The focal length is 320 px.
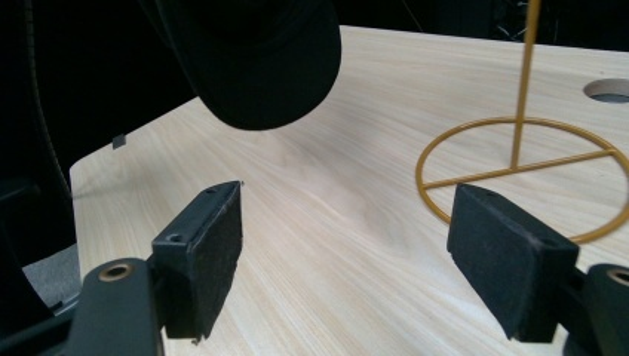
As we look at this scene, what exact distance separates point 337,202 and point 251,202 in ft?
0.313

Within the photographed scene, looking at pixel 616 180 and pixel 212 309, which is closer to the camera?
pixel 212 309

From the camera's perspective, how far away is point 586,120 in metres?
0.301

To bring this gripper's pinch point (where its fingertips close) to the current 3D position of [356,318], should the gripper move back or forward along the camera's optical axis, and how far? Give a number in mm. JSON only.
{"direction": "forward", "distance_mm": 109}

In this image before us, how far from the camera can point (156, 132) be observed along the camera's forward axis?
546 millimetres

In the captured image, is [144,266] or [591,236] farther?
[591,236]

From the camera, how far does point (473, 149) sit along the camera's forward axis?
31.2 cm

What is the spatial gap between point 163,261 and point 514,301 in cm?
7.7

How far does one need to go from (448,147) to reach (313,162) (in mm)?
143

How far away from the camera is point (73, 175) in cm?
50.7

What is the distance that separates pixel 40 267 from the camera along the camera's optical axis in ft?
4.848

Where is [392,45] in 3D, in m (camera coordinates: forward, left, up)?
(0.552, -0.135, 0.228)

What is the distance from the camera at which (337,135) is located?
393 millimetres

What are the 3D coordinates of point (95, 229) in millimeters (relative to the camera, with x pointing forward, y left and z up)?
(383, 261, -62)

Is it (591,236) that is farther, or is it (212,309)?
(591,236)

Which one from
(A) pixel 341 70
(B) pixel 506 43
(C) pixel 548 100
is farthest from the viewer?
(A) pixel 341 70

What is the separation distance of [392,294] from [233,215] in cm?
17.3

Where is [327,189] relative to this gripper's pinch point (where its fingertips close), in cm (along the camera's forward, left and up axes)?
(21.3, -0.4, -0.5)

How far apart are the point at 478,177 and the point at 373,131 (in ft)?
0.441

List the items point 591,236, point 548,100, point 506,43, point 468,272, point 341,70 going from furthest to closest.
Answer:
1. point 341,70
2. point 506,43
3. point 548,100
4. point 591,236
5. point 468,272

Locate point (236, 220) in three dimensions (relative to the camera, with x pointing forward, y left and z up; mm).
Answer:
(93, 22, -12)

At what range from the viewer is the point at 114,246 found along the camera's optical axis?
1.141 ft

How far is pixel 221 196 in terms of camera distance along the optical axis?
0.088 metres

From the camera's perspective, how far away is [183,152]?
0.469 m

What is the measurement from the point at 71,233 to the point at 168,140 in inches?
43.77

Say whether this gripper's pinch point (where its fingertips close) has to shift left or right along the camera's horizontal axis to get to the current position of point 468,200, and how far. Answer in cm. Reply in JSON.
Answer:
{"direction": "right", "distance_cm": 3.5}

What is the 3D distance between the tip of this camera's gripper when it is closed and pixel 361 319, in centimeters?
14.2
